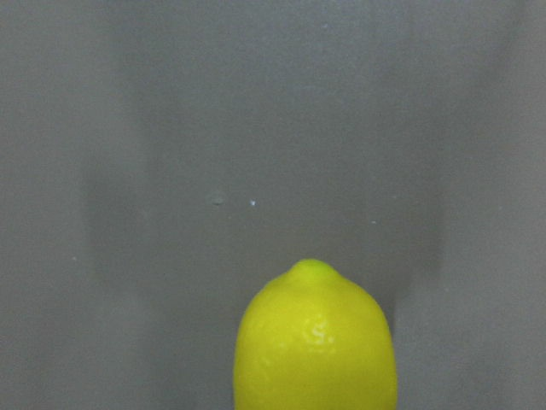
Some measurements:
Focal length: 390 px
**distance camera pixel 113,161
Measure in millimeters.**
180 mm

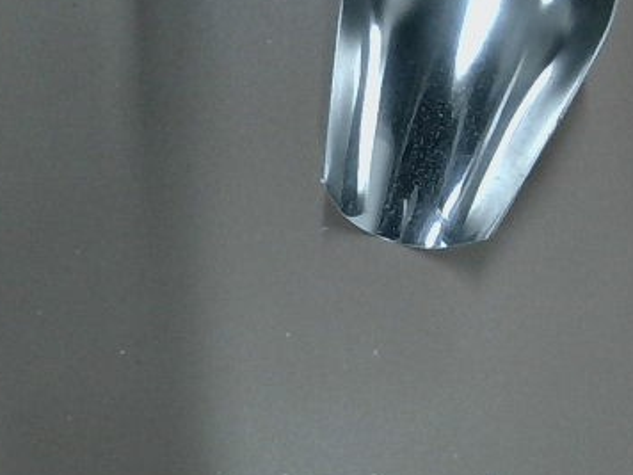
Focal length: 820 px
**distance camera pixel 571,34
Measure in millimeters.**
300 mm

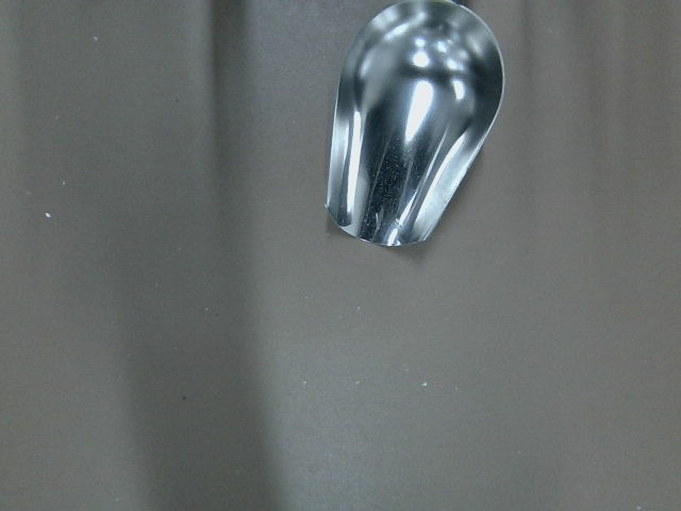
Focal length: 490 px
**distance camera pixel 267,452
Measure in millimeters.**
334 mm

